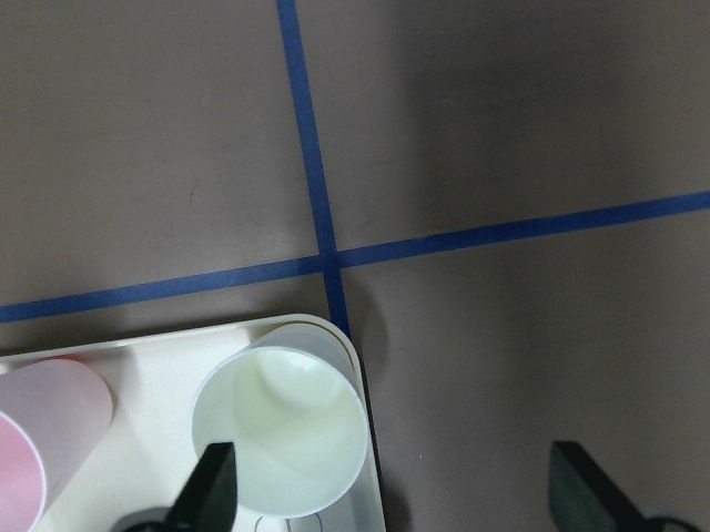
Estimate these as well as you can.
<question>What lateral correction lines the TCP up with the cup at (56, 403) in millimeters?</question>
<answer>left: 158 millimetres</answer>
